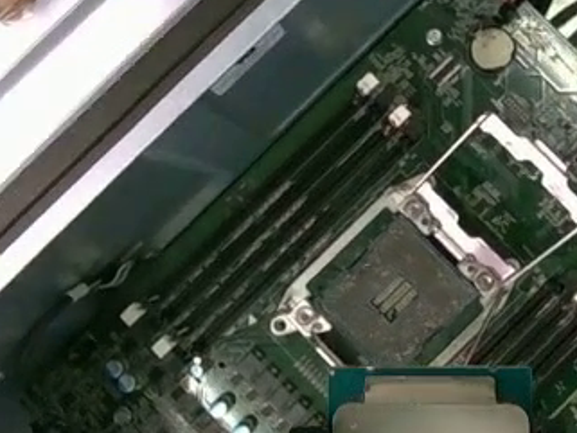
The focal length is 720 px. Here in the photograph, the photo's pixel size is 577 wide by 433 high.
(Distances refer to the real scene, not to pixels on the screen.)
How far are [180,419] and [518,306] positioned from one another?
0.16 m

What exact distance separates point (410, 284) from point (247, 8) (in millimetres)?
175

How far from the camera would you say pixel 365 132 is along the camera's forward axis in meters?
0.33

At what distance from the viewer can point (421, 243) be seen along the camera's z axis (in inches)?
12.73

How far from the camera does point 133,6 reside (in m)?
0.37

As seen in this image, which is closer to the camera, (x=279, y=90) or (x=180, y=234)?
(x=279, y=90)

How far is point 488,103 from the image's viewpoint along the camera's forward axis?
0.32 m

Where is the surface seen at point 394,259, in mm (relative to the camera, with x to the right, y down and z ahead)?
(49, 20, 326)

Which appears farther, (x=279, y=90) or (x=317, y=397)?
(x=317, y=397)

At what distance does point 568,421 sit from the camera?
1.035ft

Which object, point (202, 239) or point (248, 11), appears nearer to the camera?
point (248, 11)

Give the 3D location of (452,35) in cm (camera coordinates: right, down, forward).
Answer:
(7.7, -8.6, 32.7)

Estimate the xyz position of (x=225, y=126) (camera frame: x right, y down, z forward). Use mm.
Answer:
(-23, -34, 269)

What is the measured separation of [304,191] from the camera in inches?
13.17

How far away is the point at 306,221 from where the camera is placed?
33.5 centimetres

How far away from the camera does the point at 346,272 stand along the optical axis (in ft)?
1.08

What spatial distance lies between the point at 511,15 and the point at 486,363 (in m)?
0.16

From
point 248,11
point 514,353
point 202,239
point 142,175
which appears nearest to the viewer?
point 248,11

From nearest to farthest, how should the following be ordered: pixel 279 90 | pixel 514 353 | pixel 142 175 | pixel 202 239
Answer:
pixel 142 175 < pixel 279 90 < pixel 514 353 < pixel 202 239

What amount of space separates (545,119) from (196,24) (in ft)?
0.64

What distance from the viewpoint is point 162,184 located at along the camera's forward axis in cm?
27.1

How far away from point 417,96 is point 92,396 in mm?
206

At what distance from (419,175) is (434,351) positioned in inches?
3.19
